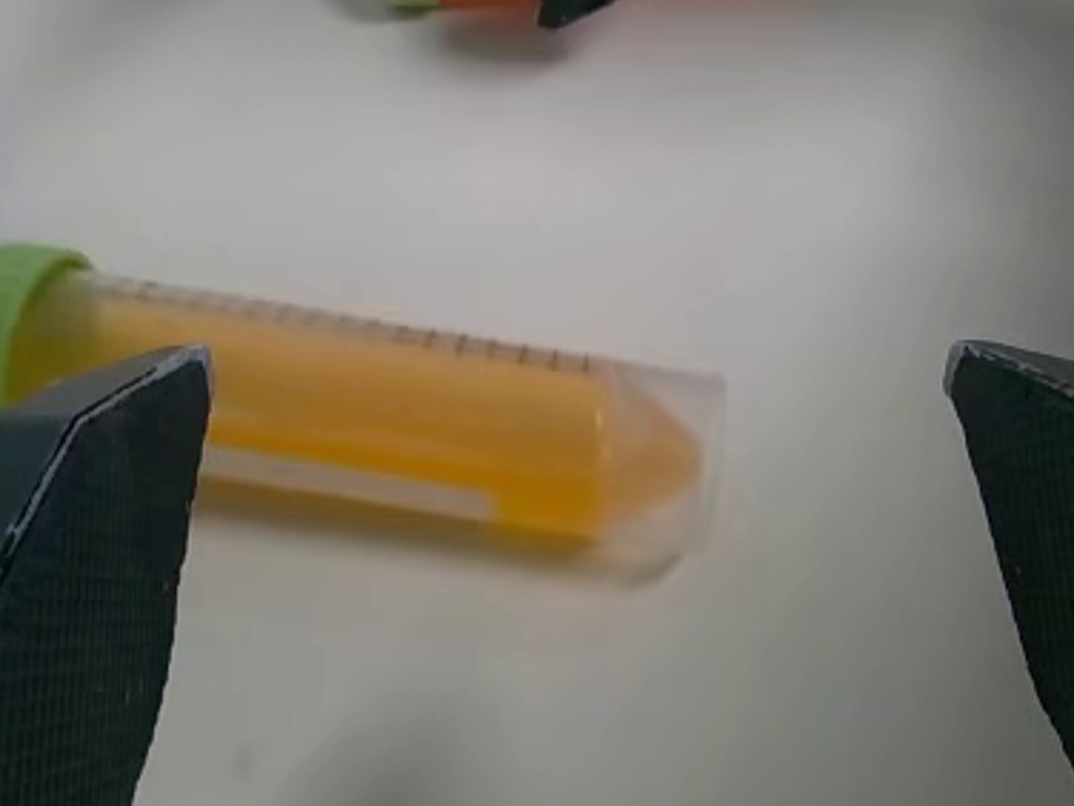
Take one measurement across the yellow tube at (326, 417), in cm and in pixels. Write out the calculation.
Physical size ≈ 3.3 cm
Edges: (307, 518), (347, 316)
Apparent size = sqrt((347 - 307)^2 + (518 - 316)^2) = 206 px
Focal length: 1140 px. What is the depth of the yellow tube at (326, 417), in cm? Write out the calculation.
Distance from the camera = focal length * physical size / apparent size = 1140 * 3.3 / 206 = 18.3 cm
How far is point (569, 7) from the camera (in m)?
0.252
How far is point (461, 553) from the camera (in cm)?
17.5
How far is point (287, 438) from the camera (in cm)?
17.0
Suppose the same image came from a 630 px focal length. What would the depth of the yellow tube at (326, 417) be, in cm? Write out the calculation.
Distance from the camera = focal length * physical size / apparent size = 630 * 3.3 / 206 = 10.1 cm
